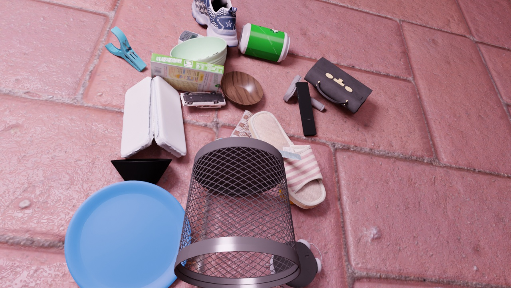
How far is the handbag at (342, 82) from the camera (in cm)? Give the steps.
Edge pixels: (310, 68), (362, 104)
Physical span across the view ≈ 17.3 cm
Span in pixels = sqrt((362 - 310)^2 + (104 - 68)^2) = 63 px
Focal length ≈ 370 px
Depth = focal length * physical span / span in pixels = 370 * 17.3 / 63 = 101.6 cm
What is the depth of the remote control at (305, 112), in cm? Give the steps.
Edge pixels: (301, 81), (310, 136)
Physical span across the view ≈ 14.9 cm
Span in pixels = sqrt((310 - 301)^2 + (136 - 81)^2) = 56 px
Depth = focal length * physical span / span in pixels = 370 * 14.9 / 56 = 98.4 cm
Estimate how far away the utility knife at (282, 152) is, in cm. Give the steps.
Edge pixels: (215, 140), (300, 157)
Physical span across the view ≈ 19.6 cm
Span in pixels = sqrt((300 - 215)^2 + (157 - 140)^2) = 87 px
Depth = focal length * physical span / span in pixels = 370 * 19.6 / 87 = 83.4 cm
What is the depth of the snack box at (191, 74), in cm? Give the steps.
Edge pixels: (150, 66), (221, 79)
Physical span across the view ≈ 17.8 cm
Span in pixels = sqrt((221 - 150)^2 + (79 - 66)^2) = 72 px
Depth = focal length * physical span / span in pixels = 370 * 17.8 / 72 = 91.5 cm
